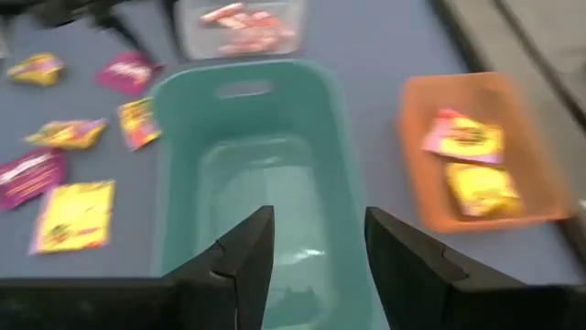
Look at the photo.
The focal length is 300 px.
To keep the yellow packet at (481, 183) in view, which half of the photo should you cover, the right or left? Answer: left
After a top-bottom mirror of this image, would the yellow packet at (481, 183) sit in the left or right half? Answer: right
